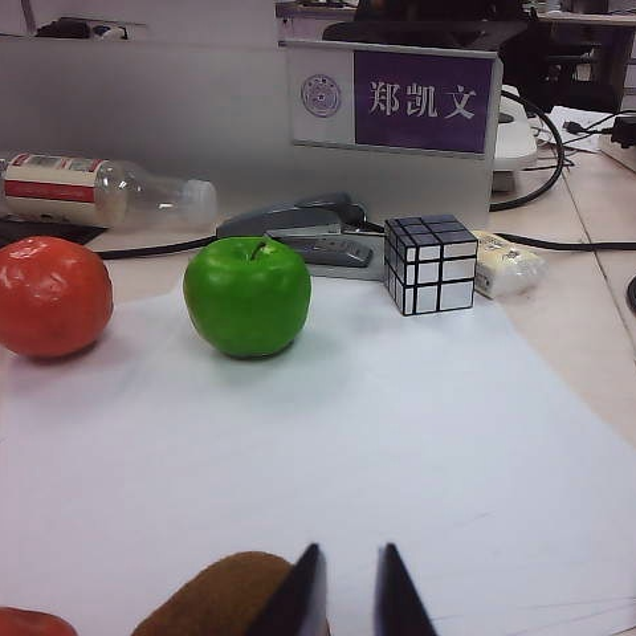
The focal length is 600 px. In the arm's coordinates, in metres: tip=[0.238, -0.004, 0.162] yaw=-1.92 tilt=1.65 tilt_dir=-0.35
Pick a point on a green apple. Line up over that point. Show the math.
Green apple: pixel (245, 284)
Spot straight below the gripper: below the image
Gap right in the image ≈ -0.093 m
Gap up in the image ≈ 0.266 m
Image right, in the arm's axes = (cos(yaw), sin(yaw)) = (cos(-1.92), sin(-1.92)) = (-0.342, -0.940)
Image up, in the arm's axes = (-sin(yaw), cos(yaw)) = (0.940, -0.342)
Move = gap right × image right + gap up × image up = -0.093 × (-0.342, -0.940) + 0.266 × (0.940, -0.342) = (0.282, -0.004) m
Target = tip + move = (0.238, -0.004) + (0.282, -0.004) = (0.520, -0.008) m
Length of the move = √(0.282² + (-0.004)²) = 0.282 m
Lined up before moving (within 0.02 m)? 0.282 ≥ 0.02, so no
